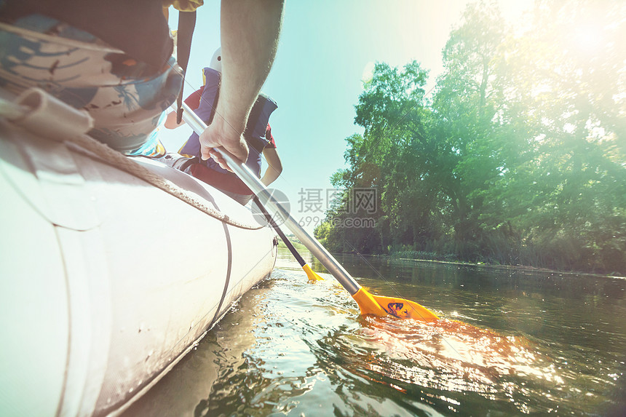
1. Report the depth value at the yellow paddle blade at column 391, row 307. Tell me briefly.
Looks like 104.4 centimetres.
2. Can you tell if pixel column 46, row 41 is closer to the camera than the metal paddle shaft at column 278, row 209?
Yep
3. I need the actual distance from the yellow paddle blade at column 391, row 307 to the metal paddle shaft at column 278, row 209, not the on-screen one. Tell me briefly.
About 49.7 centimetres apart.
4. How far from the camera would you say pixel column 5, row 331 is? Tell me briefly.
Close to 37.2 centimetres.
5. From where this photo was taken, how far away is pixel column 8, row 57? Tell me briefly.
41.5 centimetres from the camera.
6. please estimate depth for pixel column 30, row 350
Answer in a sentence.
It's roughly 37.9 centimetres from the lens.
